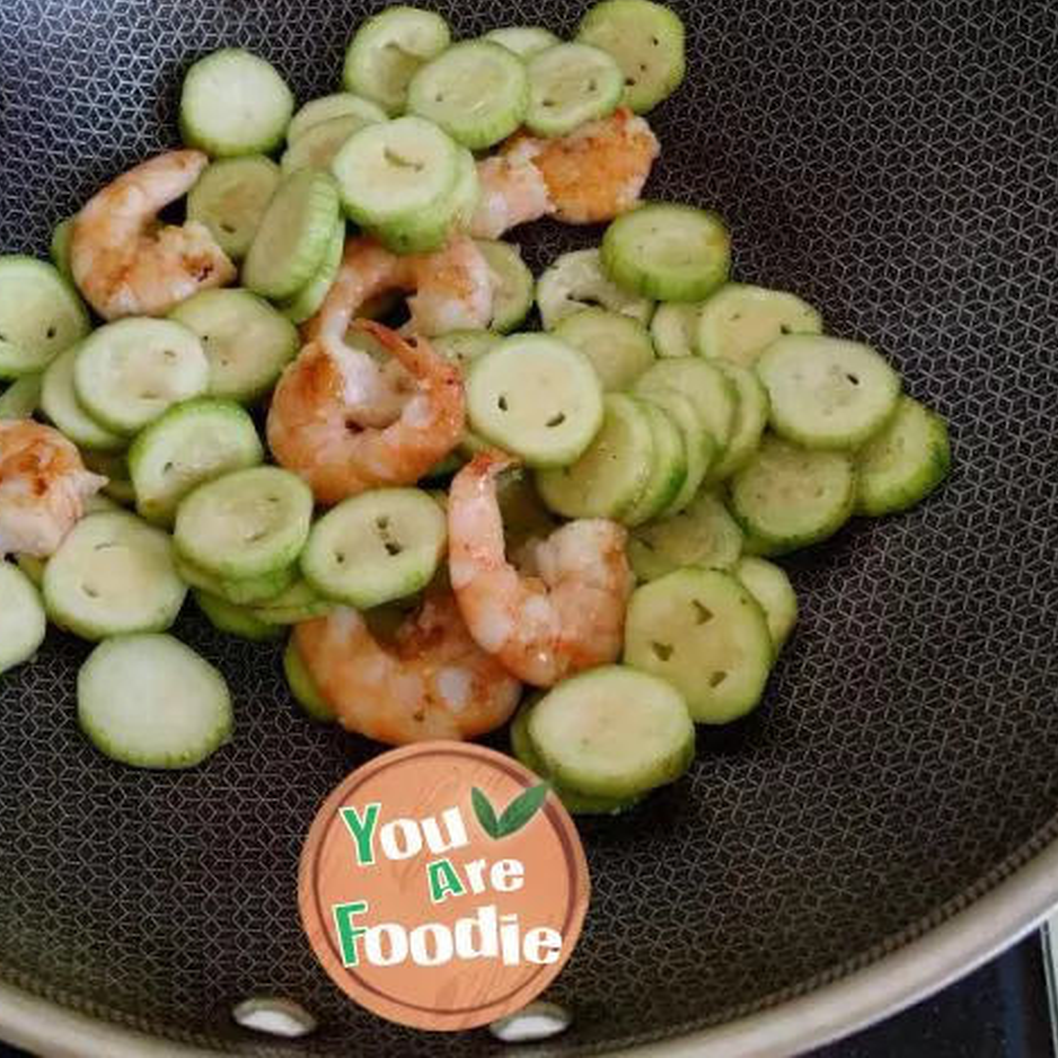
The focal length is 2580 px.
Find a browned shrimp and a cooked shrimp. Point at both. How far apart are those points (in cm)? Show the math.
Browned shrimp: pixel (407, 673), depth ≈ 61.1 cm
Cooked shrimp: pixel (542, 598), depth ≈ 61.4 cm
Gap across the image ≈ 3.7 cm
Depth gap = 61.4 − 61.1 = 0.3 cm
Straight-line distance = √(gap across the image² + depth gap²) = √(3.7² + 0.3²) = 3.7 cm
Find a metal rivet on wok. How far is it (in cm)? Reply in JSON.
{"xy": [276, 1018], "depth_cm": 55.4}
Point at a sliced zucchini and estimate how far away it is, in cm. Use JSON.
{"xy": [614, 732], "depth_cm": 59.6}
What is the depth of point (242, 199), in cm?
70.5
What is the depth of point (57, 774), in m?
0.612
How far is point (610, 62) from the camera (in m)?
0.713
